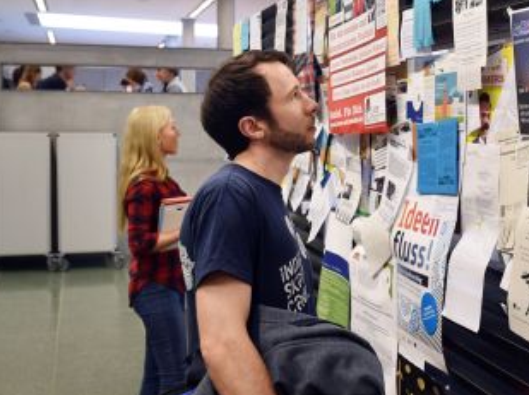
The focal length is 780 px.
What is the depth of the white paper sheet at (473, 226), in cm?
142.6
